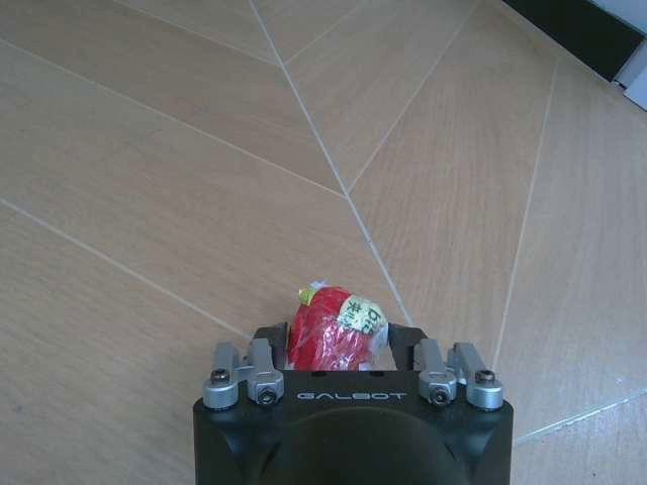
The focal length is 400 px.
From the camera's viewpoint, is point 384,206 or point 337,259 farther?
point 384,206

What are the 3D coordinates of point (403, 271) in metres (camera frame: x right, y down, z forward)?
(0.061, 0.018, 0.281)

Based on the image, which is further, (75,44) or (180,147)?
(75,44)

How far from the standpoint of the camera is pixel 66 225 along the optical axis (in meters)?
0.26

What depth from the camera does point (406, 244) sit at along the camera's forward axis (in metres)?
0.30

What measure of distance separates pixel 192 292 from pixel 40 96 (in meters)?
0.25

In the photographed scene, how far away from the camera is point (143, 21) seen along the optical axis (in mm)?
445

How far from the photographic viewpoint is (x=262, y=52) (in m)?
0.44

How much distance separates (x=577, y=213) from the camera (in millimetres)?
347

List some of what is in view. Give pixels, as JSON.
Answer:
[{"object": "pale label", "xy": [361, 312]}]

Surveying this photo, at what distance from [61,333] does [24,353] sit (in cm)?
1.8

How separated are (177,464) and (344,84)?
0.38 metres

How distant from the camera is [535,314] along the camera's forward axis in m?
0.27

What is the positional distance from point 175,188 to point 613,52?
578mm

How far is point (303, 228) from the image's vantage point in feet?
0.96

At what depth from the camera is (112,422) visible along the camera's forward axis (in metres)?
0.20

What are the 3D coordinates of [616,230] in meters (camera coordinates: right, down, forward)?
(0.259, -0.013, 0.340)

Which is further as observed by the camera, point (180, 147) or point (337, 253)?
point (180, 147)
